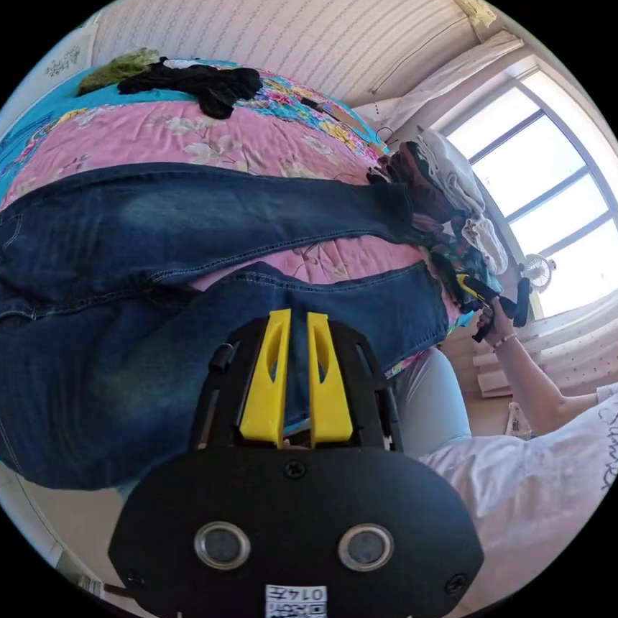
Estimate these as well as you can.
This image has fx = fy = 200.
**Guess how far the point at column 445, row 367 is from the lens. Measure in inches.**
19.5 in

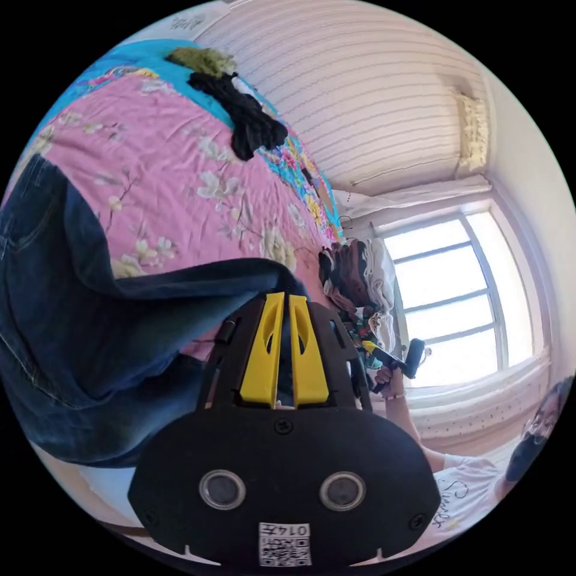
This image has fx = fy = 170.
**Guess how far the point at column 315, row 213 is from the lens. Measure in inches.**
36.7 in

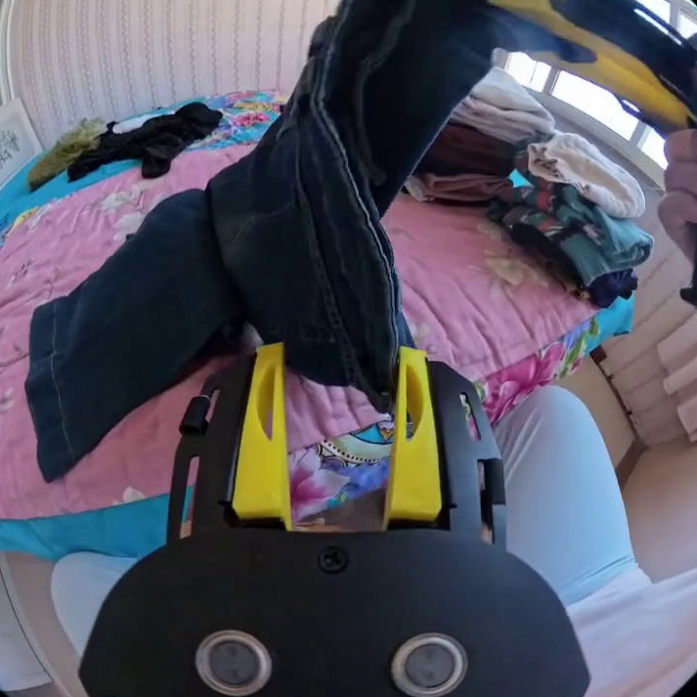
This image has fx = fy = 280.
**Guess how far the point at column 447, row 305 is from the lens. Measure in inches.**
14.4 in

